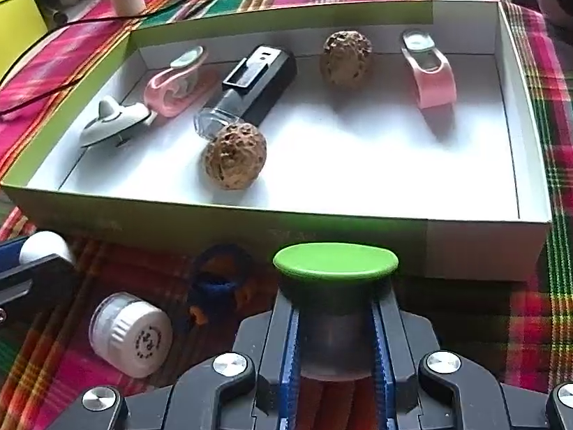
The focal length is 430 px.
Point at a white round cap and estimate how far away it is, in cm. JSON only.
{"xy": [129, 330], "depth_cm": 12.1}
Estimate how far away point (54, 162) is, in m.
0.21
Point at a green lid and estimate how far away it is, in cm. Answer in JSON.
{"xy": [303, 260], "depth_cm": 11.1}
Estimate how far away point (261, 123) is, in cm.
21.9
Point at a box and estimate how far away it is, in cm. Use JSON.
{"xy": [451, 191], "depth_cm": 16.9}
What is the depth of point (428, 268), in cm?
13.9
